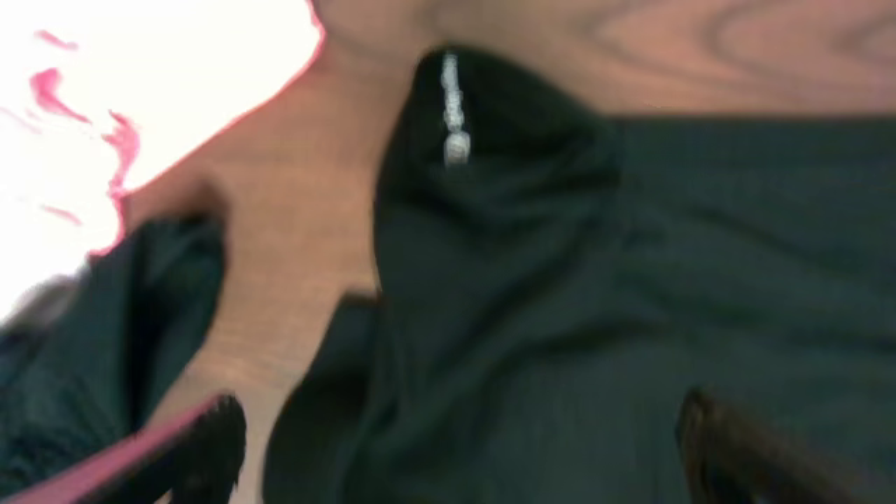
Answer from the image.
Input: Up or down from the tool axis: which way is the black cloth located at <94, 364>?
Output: Down.
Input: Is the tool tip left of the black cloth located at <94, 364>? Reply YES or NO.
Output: NO.
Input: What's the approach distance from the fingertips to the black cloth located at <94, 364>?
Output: ~10.7 centimeters.
